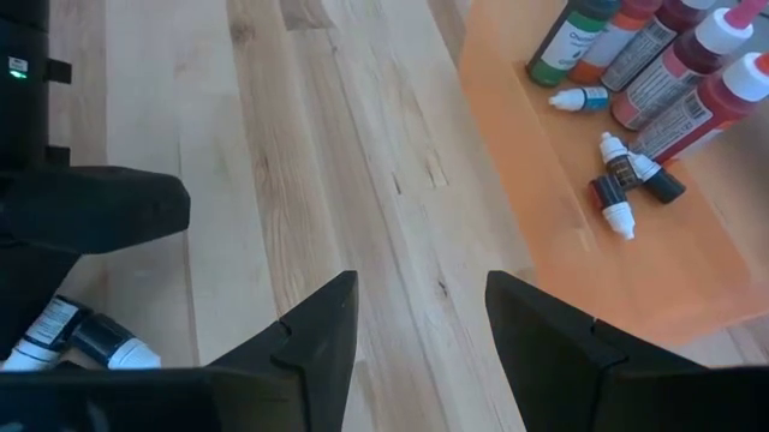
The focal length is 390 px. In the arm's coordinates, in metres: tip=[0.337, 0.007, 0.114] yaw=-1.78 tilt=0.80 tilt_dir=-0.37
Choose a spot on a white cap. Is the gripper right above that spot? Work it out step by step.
White cap: pixel (746, 79)
Going straight down, the gripper lands at: (367, 343)
Gap right in the image ≈ 0.216 m
Gap up in the image ≈ 0.147 m
Image right, in the arm's axes = (cos(yaw), sin(yaw)) = (cos(-1.78), sin(-1.78)) = (-0.208, -0.978)
Image up, in the arm's axes = (-sin(yaw), cos(yaw)) = (0.978, -0.208)
Move = gap right × image right + gap up × image up = 0.216 × (-0.208, -0.978) + 0.147 × (0.978, -0.208) = (0.099, -0.242) m
New position = tip + move = (0.337, 0.007) + (0.099, -0.242) = (0.436, -0.235) m
Length of the move = √(0.099² + (-0.242)²) = 0.261 m
Lined up (within 0.02 m)? 0.261 ≥ 0.02, so no
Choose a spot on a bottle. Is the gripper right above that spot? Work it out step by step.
Bottle: pixel (727, 95)
Going straight down, the gripper lands at: (367, 343)
Gap right in the image ≈ 0.216 m
Gap up in the image ≈ 0.145 m
Image right, in the arm's axes = (cos(yaw), sin(yaw)) = (cos(-1.78), sin(-1.78)) = (-0.208, -0.978)
Image up, in the arm's axes = (-sin(yaw), cos(yaw)) = (0.978, -0.208)
Move = gap right × image right + gap up × image up = 0.216 × (-0.208, -0.978) + 0.145 × (0.978, -0.208) = (0.097, -0.241) m
New position = tip + move = (0.337, 0.007) + (0.097, -0.241) = (0.434, -0.234) m
Length of the move = √(0.097² + (-0.241)²) = 0.260 m
Lined up (within 0.02 m)? 0.260 ≥ 0.02, so no
